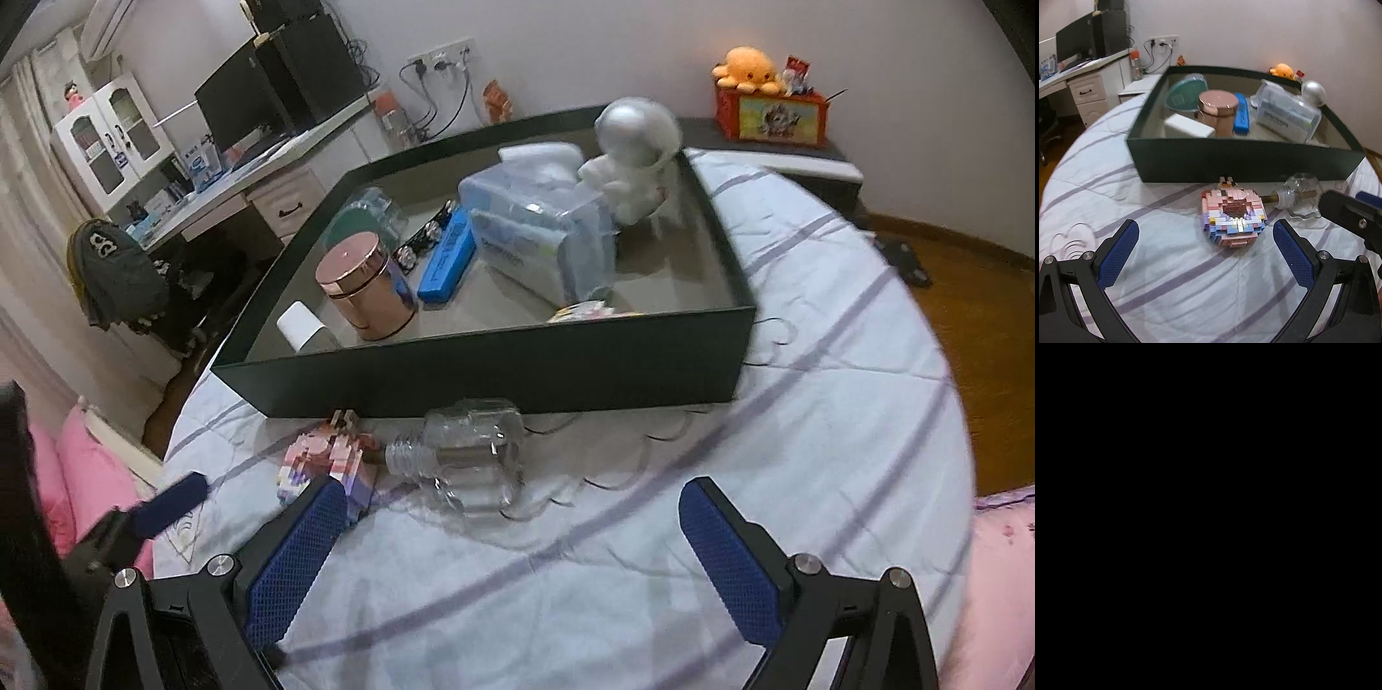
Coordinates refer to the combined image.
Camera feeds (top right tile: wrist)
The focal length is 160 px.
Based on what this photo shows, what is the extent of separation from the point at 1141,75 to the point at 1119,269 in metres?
1.395

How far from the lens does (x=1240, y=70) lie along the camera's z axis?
0.892 ft

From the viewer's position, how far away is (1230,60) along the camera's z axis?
3.503 ft

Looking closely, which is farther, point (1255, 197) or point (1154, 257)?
point (1255, 197)

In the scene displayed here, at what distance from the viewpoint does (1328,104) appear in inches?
48.42

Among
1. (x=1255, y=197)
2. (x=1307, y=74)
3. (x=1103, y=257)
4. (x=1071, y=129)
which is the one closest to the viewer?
(x=1103, y=257)

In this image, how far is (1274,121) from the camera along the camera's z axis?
0.687ft

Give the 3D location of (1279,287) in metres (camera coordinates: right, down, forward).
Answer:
(0.057, 0.092, 0.097)

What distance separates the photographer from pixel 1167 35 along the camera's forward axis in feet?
2.946

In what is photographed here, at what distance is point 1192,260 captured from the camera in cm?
10.9

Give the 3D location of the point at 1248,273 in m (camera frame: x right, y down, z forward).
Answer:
(0.030, 0.078, 0.105)

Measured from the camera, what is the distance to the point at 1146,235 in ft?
0.385

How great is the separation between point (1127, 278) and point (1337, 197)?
156mm

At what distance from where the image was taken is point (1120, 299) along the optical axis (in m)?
0.079

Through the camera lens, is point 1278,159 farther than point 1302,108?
No

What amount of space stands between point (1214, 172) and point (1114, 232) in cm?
10.5

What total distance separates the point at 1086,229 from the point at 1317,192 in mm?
234

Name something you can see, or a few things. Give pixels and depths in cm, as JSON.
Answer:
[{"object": "striped pale bedsheet", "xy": [1161, 285], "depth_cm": 9.3}, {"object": "dark green open cardboard box", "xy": [1245, 165], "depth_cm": 14.2}]
